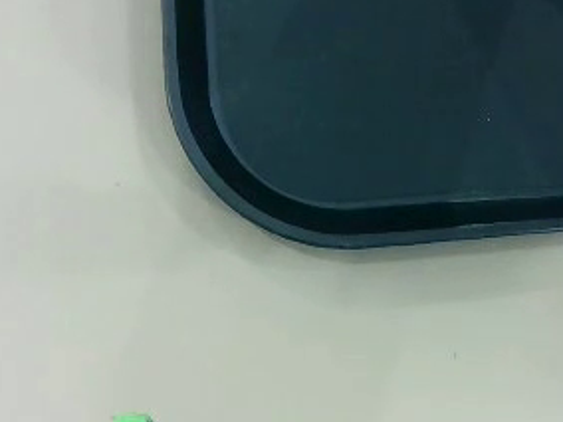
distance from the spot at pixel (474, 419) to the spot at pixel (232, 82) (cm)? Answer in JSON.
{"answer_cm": 15.1}
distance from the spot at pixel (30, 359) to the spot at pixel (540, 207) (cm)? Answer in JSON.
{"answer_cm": 19.3}
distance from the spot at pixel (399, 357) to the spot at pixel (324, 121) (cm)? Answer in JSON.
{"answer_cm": 8.8}
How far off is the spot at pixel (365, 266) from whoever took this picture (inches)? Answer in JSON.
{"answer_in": 9.9}
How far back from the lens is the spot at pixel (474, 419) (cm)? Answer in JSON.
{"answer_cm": 25.1}
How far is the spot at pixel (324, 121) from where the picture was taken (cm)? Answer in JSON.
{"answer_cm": 25.3}
